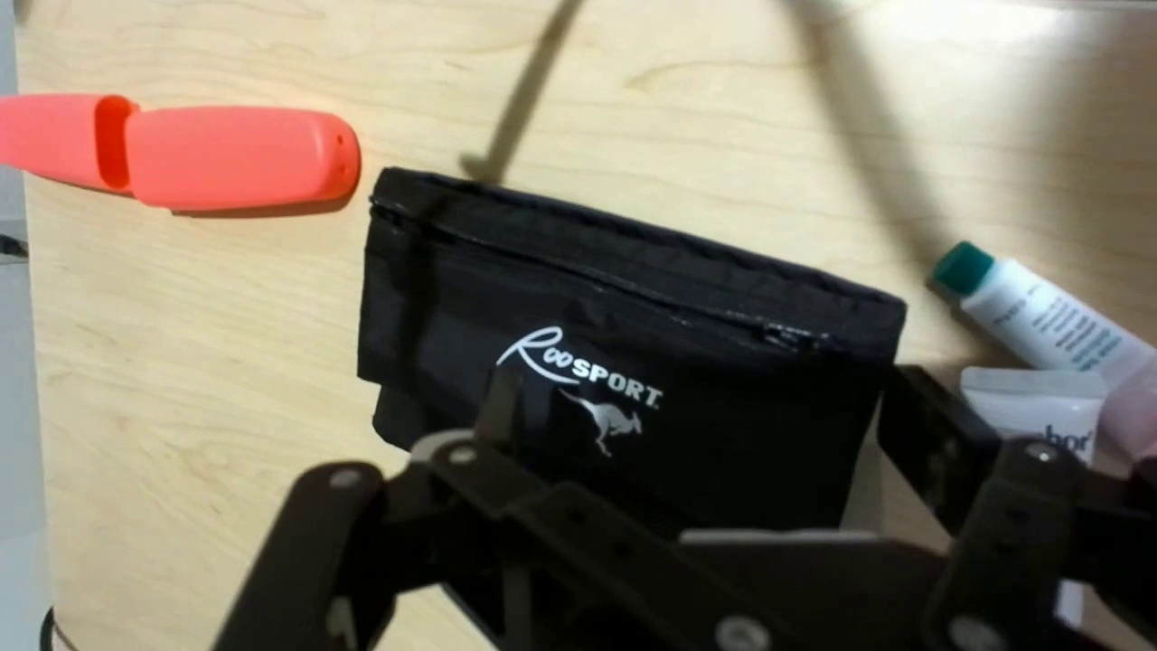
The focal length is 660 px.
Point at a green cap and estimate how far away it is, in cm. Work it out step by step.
Position in the image: (962, 268)
Opposite edges: (948, 290), (976, 247)
Apparent span = sqrt((976 - 948)^2 + (290 - 247)^2) = 51 px
Actual span: about 1.2 cm
Distance from the camera = focal length * actual span / apparent span = 660 * 1.2 / 51 = 15.5 cm
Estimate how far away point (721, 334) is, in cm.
17.4
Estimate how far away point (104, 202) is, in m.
0.34
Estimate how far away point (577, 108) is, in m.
0.21
